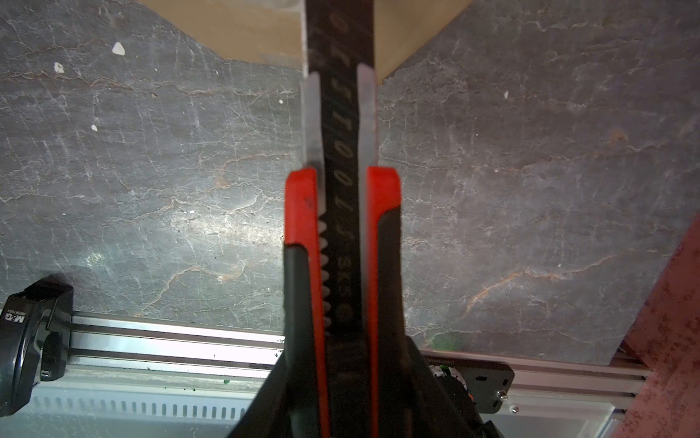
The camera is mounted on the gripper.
Question: Estimate the real-world distance between point (528, 110) and point (147, 319). Use inches.
Answer: 16.8 in

Question: What's the distance to point (505, 273) from the camera position? Use inches.
Answer: 11.0 in

Question: I need to know which of point (497, 312) and point (69, 215) is farther from the camera.
Answer: Point (497, 312)

Question: Camera-to-point (147, 319) range? Use inches.
Answer: 10.1 in

